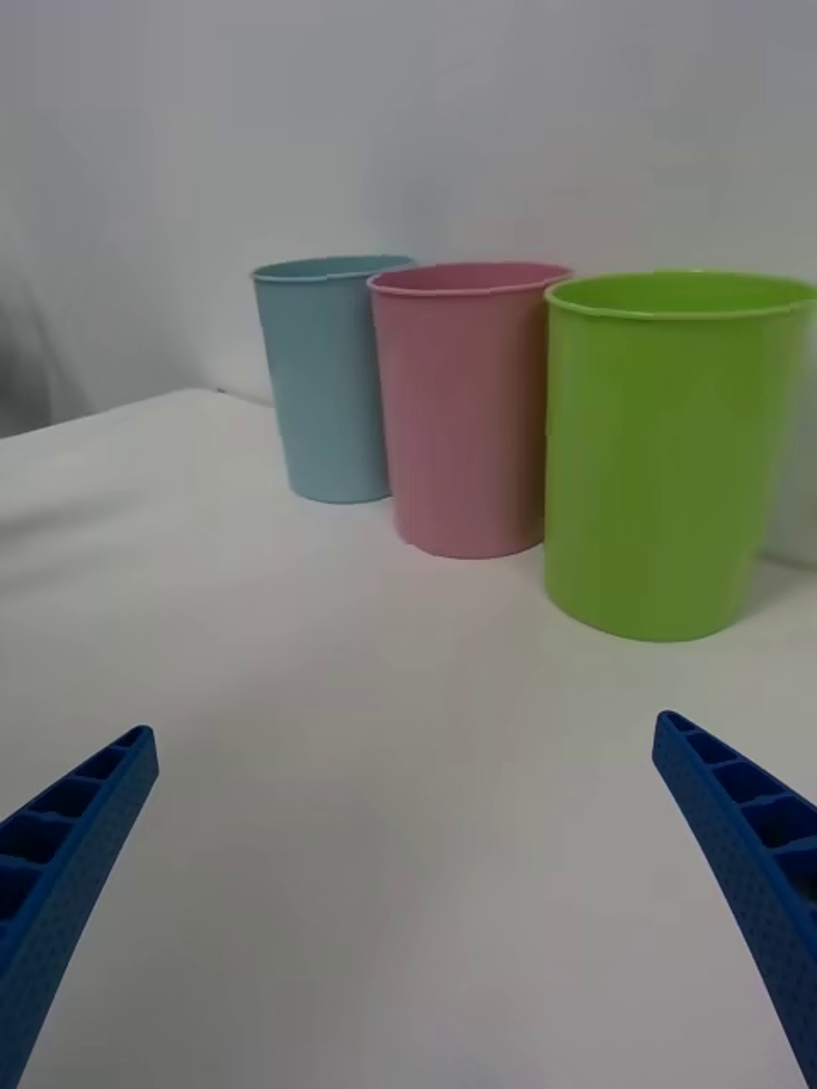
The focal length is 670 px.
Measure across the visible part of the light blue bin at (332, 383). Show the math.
Physical size: about 26.5 cm
Edge pixels: (332, 257), (332, 502)
Size in pixels = 502 - 257 = 245 px
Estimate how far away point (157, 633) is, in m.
0.509
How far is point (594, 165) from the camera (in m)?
0.514
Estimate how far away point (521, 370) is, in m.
0.493
